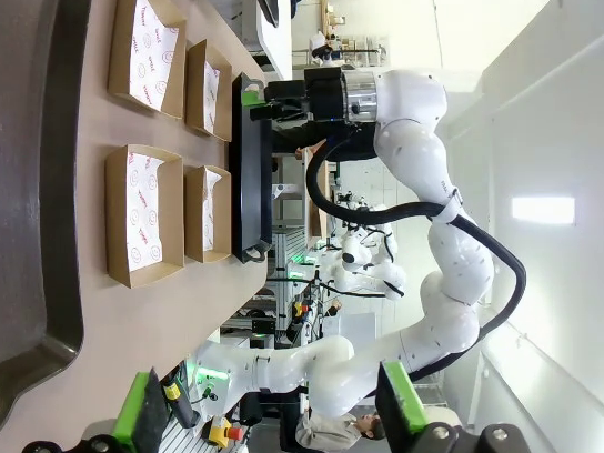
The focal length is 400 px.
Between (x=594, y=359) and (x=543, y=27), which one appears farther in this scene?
(x=543, y=27)

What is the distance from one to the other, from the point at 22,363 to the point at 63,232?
0.363ft

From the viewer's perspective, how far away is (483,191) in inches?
168.14

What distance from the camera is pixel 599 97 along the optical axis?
80.95 inches

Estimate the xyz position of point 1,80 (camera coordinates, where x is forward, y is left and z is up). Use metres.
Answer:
(0.226, 0.220, 0.112)

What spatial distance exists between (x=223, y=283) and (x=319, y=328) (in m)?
2.27

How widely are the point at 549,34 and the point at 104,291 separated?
3.56 m

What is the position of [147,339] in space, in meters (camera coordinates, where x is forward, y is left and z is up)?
(0.463, 0.193, -0.140)

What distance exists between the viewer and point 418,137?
1.965ft

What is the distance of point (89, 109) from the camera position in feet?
1.16

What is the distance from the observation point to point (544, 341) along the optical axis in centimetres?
274.4

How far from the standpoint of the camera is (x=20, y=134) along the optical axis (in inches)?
9.96

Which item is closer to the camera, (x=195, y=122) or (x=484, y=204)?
(x=195, y=122)

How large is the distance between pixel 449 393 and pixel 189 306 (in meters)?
4.75

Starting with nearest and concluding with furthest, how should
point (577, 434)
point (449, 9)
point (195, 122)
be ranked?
point (195, 122)
point (577, 434)
point (449, 9)

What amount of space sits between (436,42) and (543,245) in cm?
263.7

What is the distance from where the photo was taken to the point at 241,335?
8.097 ft

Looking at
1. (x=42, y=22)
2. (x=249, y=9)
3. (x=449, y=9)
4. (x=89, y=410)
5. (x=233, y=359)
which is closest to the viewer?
(x=42, y=22)

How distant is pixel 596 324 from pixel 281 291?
83.10 inches

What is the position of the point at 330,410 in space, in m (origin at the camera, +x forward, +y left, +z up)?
(0.904, -0.073, -0.443)

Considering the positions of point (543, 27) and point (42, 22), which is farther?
point (543, 27)

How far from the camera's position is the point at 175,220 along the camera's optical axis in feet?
1.66

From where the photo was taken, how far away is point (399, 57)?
167.67 inches
